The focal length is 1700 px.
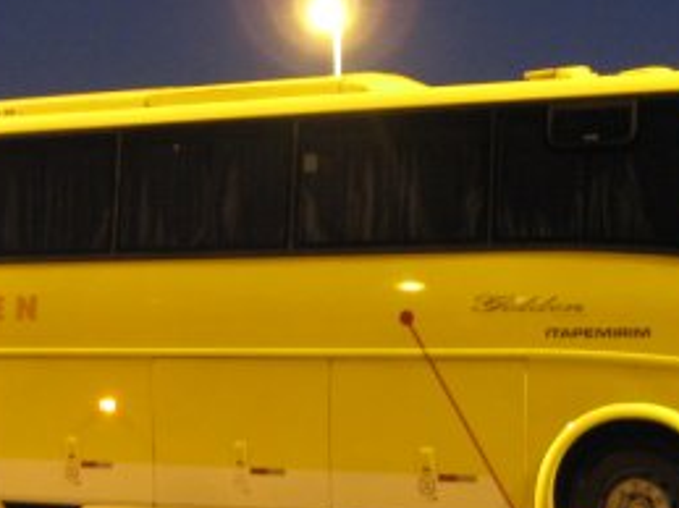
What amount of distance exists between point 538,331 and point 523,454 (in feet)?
3.06

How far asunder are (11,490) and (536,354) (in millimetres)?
5216

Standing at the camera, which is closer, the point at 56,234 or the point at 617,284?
the point at 617,284

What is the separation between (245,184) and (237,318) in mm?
1129

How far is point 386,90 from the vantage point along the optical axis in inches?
548

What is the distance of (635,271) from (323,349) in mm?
2642

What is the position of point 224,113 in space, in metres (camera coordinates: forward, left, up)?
(14.55, 0.99, 1.20)

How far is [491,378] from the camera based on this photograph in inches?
509

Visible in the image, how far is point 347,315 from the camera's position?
13607 mm

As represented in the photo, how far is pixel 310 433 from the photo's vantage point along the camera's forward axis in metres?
13.7

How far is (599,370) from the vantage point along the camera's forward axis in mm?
12541

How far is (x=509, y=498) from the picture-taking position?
42.2 ft

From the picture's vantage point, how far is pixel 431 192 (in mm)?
13394

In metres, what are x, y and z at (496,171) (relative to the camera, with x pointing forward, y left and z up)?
(13.18, -1.21, 0.64)

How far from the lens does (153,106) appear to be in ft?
49.6

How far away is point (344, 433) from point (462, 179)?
2221 millimetres

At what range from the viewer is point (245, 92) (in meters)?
14.6

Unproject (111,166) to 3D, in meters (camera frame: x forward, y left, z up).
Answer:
(14.95, 2.00, 0.77)

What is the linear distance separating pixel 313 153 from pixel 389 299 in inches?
57.7

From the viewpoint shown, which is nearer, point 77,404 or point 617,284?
point 617,284
